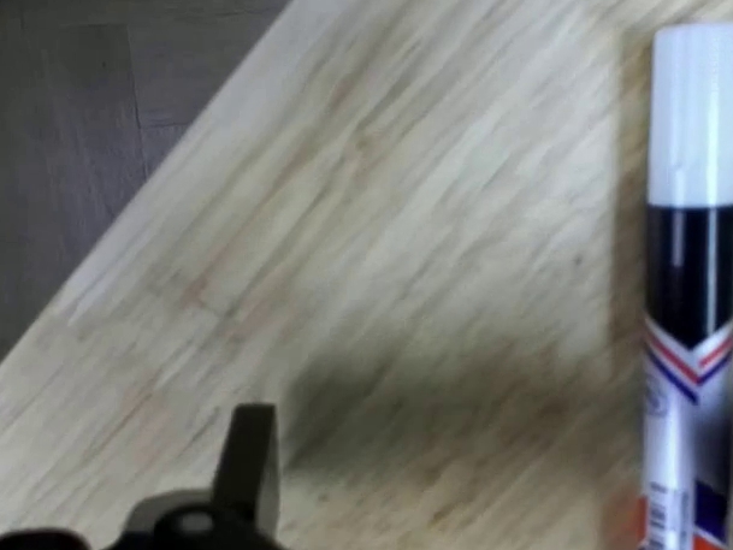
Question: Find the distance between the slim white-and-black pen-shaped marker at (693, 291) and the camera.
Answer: 14.6 cm

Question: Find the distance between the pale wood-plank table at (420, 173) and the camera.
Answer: 15.6 cm

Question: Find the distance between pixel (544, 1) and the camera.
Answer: 15.1 cm

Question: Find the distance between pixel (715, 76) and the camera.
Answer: 14.2 cm

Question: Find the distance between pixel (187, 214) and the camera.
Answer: 15.6 cm

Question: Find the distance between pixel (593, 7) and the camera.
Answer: 15.1 cm

